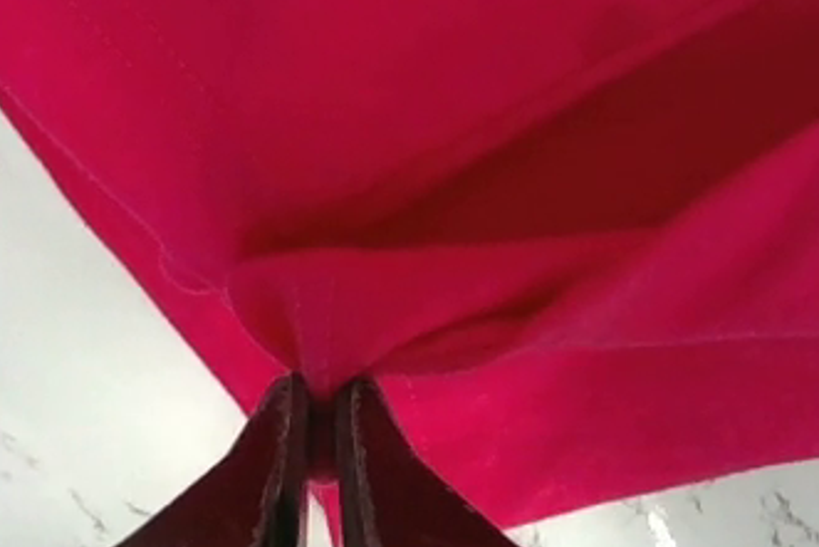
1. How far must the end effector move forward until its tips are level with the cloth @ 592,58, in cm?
4 cm along the approach axis.
